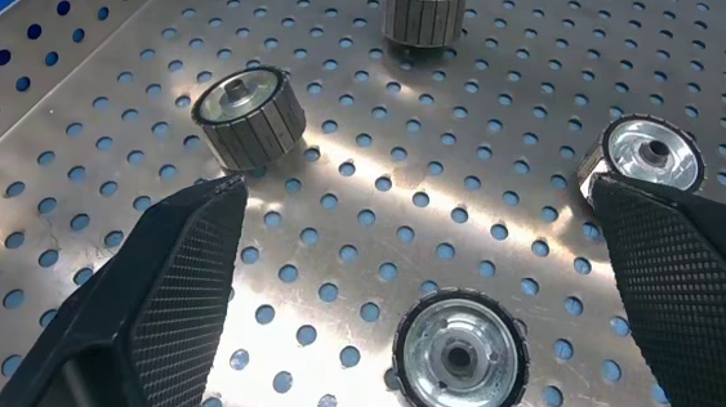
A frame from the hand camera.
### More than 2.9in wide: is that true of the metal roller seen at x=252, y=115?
no

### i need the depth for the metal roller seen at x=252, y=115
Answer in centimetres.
It's 20.9cm away.

